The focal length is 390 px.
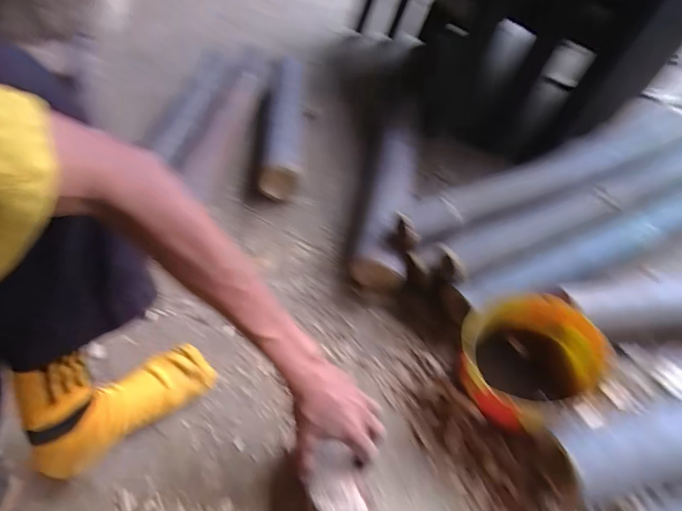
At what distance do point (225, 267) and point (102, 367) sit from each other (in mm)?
380

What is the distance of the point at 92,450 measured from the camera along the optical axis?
45.3 cm

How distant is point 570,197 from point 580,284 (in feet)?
0.446

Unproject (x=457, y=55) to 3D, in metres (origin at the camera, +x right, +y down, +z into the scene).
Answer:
(0.318, -0.546, 1.069)

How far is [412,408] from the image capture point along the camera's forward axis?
51.7 centimetres

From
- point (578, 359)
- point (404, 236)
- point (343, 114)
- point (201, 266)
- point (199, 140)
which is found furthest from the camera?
point (343, 114)

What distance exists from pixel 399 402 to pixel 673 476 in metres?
0.293

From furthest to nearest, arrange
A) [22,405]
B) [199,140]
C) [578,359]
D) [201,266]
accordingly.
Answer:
[199,140] → [578,359] → [22,405] → [201,266]

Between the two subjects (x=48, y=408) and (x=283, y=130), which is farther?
(x=283, y=130)

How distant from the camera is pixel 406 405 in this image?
52.2cm

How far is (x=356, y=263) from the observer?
60.9cm

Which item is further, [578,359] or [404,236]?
[404,236]

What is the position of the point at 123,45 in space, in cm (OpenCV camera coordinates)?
(-69.4, -66.8, 125.2)

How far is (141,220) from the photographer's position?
288 mm

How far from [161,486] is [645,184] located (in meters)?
0.795

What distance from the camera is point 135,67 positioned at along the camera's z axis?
1234 millimetres

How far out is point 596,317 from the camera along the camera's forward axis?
539mm

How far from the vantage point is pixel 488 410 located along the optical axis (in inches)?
18.99

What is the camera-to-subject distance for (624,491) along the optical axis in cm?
40.9

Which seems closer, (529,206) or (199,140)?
(529,206)

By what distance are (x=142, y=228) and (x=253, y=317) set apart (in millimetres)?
114

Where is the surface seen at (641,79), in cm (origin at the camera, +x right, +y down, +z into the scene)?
(57.3, -33.6, 75.0)

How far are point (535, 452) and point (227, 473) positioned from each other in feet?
1.191
